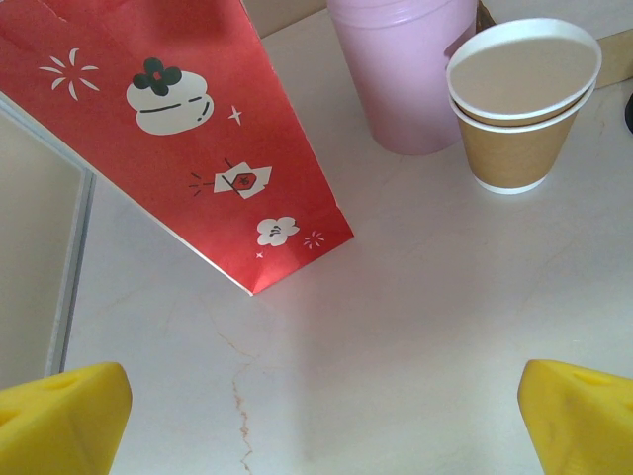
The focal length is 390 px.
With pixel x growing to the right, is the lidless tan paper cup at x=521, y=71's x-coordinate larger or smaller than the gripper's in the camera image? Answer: larger
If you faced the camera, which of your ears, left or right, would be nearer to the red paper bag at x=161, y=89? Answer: right
